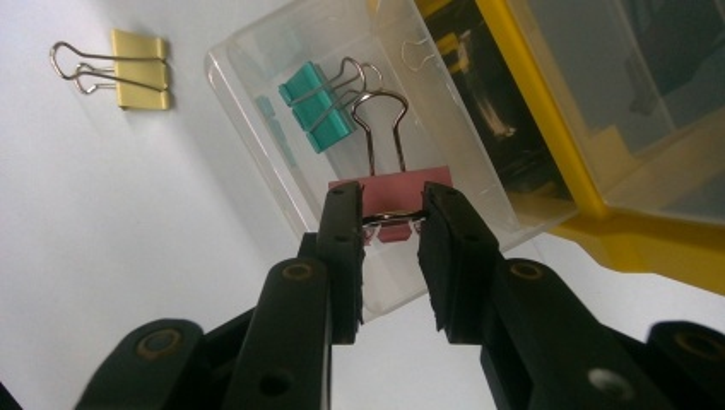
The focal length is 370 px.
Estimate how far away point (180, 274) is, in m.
0.240
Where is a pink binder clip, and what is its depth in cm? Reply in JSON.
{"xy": [394, 214], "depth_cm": 10.8}
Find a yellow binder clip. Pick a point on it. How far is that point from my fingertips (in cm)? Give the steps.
Where the fingertips would meet: pixel (390, 233), depth: about 11.2 cm
Yellow binder clip: pixel (139, 70), depth: about 21.0 cm
Ahead = object depth - fingertip depth = 21.0 - 11.2 = 9.8 cm
Right of the fingertips: about -13.5 cm
Down from the fingertips: about -8.5 cm
Total distance = sqrt(ahead^2 + right^2 + down^2) = sqrt(9.8^2 + (-13.5)^2 + (-8.5)^2) = 18.7 cm
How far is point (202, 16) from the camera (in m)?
0.223
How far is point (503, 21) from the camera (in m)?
0.120
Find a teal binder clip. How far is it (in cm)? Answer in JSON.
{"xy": [318, 98], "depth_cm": 19.4}
